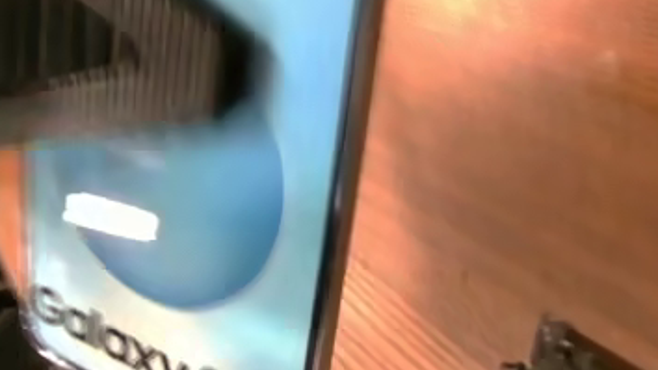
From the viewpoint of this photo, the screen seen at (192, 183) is ninety-eight millimetres away.
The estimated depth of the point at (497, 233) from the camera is two hundred sixty-two millimetres.
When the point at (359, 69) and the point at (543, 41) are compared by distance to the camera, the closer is the point at (359, 69).
